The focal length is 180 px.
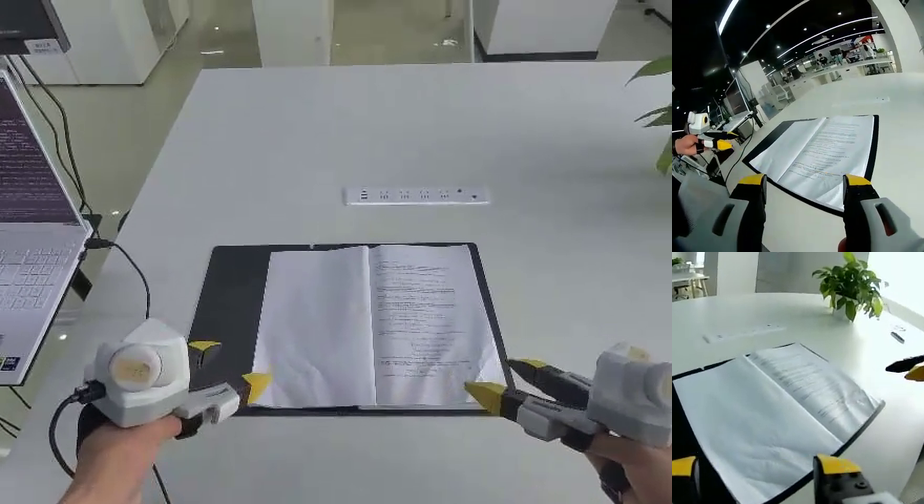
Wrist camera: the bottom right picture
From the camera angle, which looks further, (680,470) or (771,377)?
(771,377)

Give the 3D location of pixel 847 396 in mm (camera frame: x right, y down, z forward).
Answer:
(108, 39, 380)

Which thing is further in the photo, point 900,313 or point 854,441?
point 900,313

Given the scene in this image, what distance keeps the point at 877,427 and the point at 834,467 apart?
28.8 centimetres

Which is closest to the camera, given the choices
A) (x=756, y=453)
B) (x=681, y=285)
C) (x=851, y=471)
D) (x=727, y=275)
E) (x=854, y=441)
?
(x=851, y=471)

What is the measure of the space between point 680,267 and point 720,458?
188.49 inches

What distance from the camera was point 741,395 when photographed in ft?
1.065

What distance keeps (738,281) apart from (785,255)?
98.9cm

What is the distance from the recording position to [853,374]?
0.480 metres

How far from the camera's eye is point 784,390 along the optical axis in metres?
0.356

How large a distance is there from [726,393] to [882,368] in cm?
48.2

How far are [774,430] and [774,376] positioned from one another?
0.445 ft

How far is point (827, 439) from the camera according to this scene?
28.5 cm

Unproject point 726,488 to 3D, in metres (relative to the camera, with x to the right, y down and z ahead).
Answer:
(-0.082, 0.142, 0.187)

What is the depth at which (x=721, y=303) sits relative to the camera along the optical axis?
32.16 inches

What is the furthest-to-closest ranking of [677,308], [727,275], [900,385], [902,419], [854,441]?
[727,275], [677,308], [900,385], [902,419], [854,441]

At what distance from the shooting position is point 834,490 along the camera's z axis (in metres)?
0.072

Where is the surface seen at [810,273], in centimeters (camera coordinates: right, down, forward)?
(28.7, -169.4, 265.8)

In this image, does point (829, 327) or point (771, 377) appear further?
point (829, 327)

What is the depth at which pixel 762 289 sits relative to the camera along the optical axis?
3461 mm

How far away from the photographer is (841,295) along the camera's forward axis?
82.8 cm

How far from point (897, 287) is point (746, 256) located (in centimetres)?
229.7

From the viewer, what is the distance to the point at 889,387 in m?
0.472
